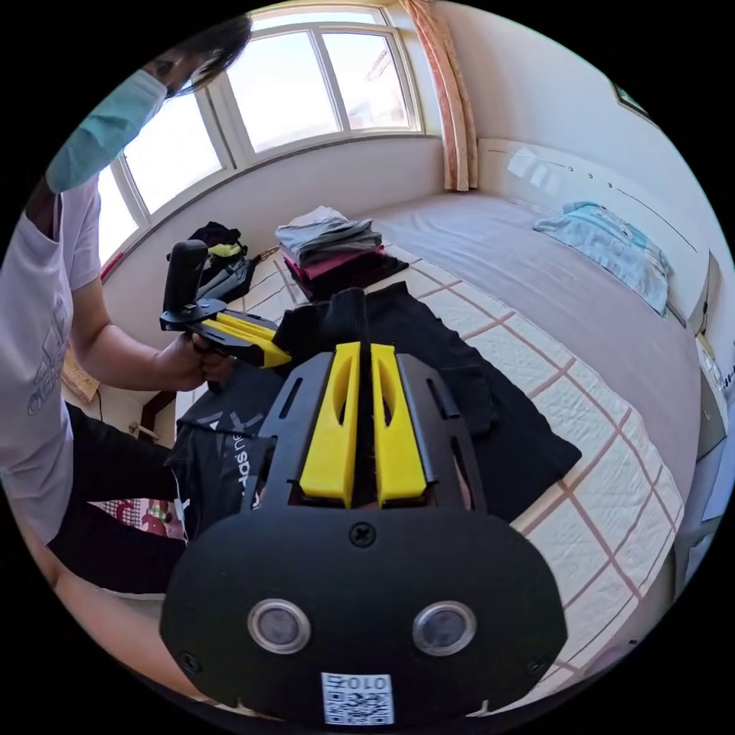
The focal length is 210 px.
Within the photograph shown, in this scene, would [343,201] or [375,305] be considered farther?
[343,201]

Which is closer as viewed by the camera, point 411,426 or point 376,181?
point 411,426

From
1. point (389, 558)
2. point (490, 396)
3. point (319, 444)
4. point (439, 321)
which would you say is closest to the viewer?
point (389, 558)

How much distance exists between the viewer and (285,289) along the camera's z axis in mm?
686

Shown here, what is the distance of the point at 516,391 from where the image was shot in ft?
1.069

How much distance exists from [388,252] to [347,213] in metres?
0.692

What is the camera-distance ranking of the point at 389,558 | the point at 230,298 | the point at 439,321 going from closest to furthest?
the point at 389,558 → the point at 439,321 → the point at 230,298

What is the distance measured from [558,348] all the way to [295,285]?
0.782m

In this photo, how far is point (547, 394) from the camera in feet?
1.029

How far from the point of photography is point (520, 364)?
14.20 inches

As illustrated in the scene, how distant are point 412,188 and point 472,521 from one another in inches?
68.59

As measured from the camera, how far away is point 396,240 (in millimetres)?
775

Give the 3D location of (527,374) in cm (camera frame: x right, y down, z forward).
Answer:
(30.7, 0.2, 34.5)

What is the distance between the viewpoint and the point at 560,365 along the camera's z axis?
1.106 ft

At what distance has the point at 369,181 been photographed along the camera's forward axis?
1.019 meters

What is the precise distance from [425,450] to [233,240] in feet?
3.658

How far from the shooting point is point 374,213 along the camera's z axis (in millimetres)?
1087

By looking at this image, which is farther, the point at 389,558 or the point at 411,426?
the point at 411,426

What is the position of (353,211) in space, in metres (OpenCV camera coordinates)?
(-0.094, -1.007, 1.107)

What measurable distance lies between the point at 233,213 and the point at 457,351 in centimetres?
128.7

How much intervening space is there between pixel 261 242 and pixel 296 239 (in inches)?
29.08

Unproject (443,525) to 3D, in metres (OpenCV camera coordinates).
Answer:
(0.020, 0.039, 0.046)

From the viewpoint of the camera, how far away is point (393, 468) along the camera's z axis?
0.064 meters
